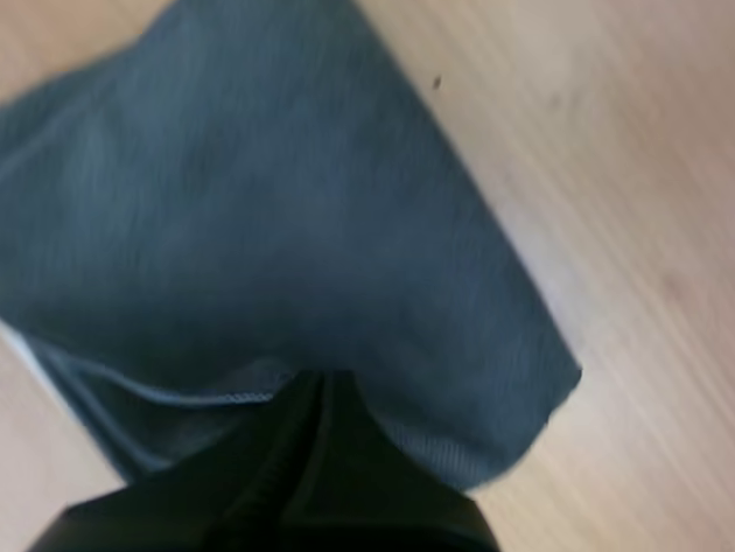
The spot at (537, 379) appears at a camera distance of 7.1 inches.
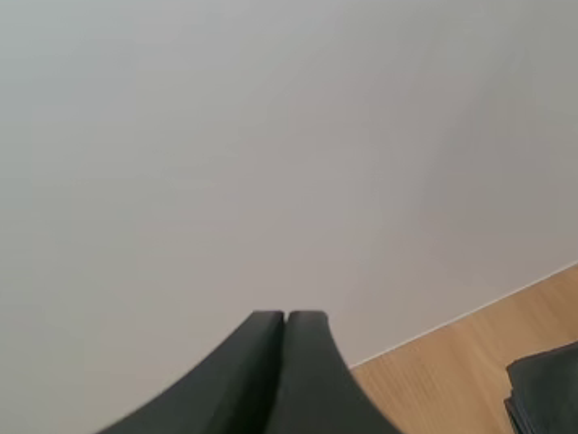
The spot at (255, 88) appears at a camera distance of 18.3 inches.
